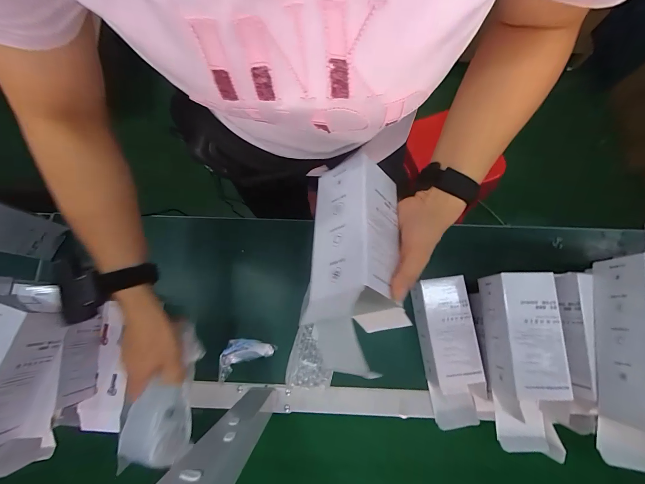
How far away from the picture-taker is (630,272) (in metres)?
0.362

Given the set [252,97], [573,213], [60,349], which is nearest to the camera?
[252,97]

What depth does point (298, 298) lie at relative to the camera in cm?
64.1

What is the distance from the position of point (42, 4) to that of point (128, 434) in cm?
45.8

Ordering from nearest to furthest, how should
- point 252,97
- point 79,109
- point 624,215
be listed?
point 252,97 < point 79,109 < point 624,215

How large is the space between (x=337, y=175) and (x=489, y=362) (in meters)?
0.356

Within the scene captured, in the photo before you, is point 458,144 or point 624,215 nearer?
point 458,144

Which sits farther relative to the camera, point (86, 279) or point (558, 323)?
point (558, 323)

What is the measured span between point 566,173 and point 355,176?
1824 mm

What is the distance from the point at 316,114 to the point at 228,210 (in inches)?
23.97

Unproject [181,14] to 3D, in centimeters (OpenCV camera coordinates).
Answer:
(-7.6, -12.2, 16.1)

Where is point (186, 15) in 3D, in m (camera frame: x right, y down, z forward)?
(-0.073, -0.122, 0.161)

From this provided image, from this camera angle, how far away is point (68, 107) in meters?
0.284

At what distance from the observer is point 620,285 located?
371 mm

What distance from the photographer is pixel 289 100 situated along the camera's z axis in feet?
0.691

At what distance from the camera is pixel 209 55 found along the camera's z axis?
0.593ft

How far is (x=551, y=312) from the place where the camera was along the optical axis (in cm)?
40.0

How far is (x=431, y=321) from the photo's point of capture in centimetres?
47.7

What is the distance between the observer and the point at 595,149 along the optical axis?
1.501 metres

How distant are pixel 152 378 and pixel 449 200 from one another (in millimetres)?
406

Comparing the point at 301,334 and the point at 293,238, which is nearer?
the point at 301,334

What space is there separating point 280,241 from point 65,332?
1.236ft

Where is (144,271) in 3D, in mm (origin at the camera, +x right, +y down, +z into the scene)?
(-208, 35, 348)
